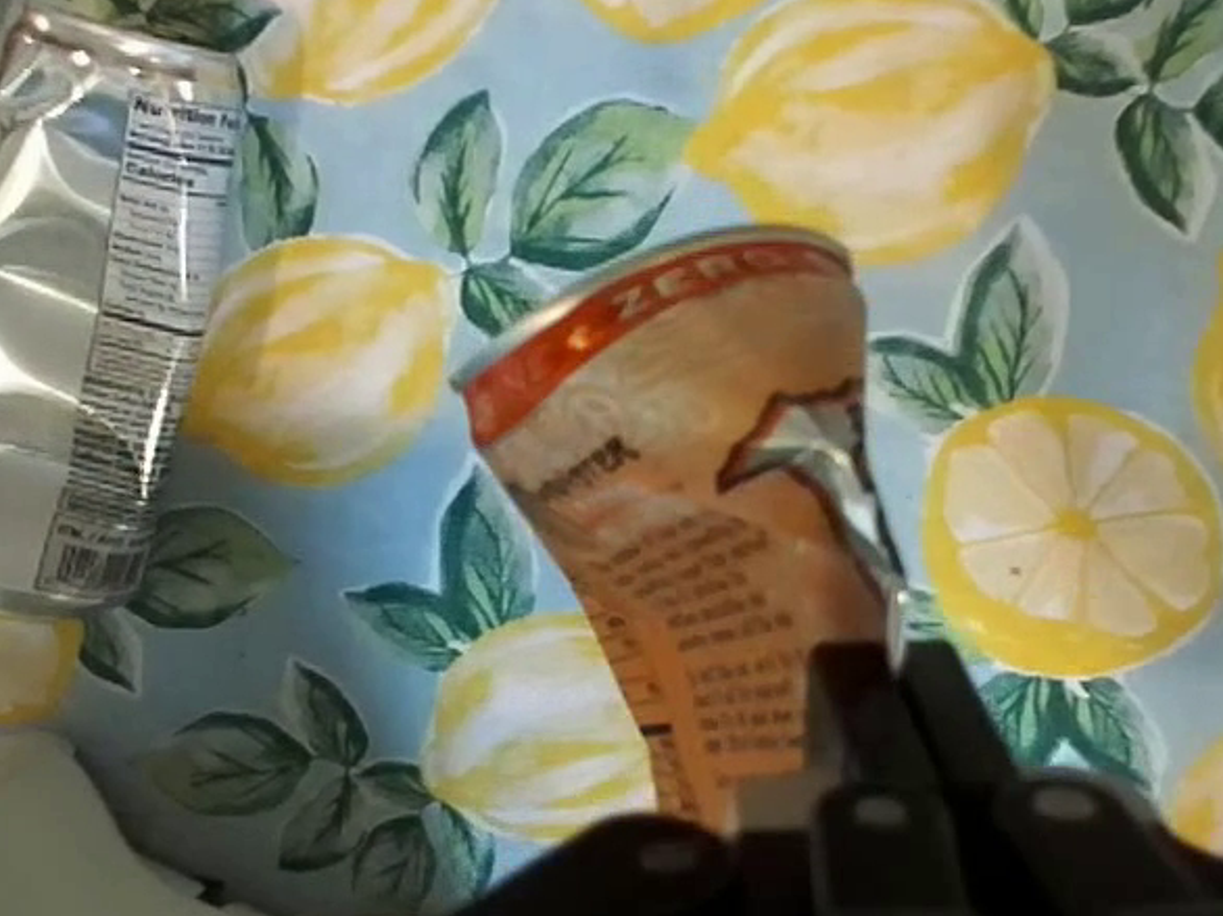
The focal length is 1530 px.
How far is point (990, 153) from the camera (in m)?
0.391
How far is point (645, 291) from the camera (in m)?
0.169
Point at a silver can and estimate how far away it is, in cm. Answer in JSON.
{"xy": [84, 263], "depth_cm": 39.2}
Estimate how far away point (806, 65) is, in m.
0.396
